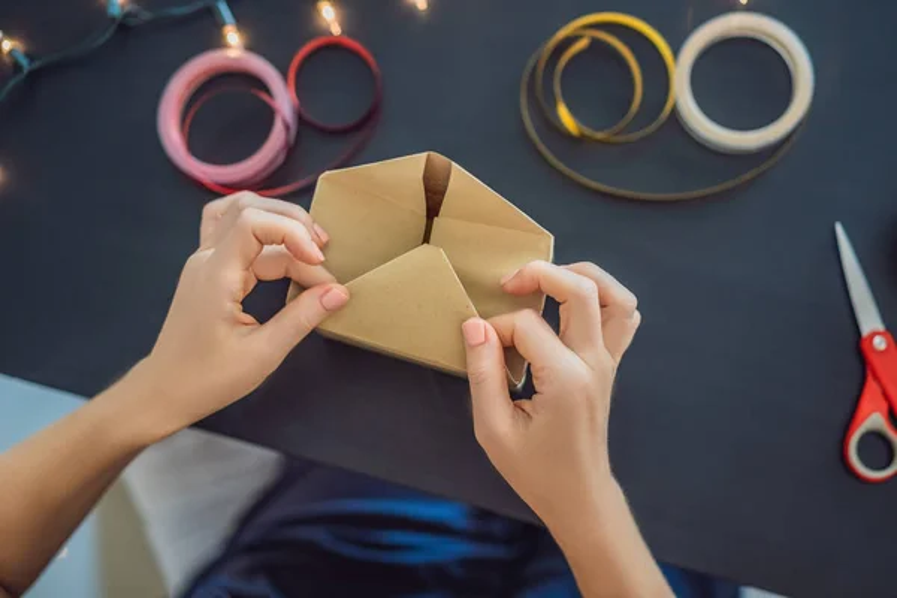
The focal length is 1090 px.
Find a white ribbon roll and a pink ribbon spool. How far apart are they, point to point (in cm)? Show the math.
White ribbon roll: at (764, 36), depth ≈ 60.7 cm
Pink ribbon spool: at (186, 93), depth ≈ 61.8 cm
Offset in the image plane ≈ 32.6 cm
Depth offset = 61.8 − 60.7 = 1.1 cm
Total distance = √(offset in the image plane² + depth offset²) = √(32.6² + 1.1²) = 32.6 cm
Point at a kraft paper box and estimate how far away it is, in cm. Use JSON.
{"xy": [422, 257], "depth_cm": 51.6}
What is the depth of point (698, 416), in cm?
57.4
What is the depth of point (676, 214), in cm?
59.4
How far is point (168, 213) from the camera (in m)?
0.610
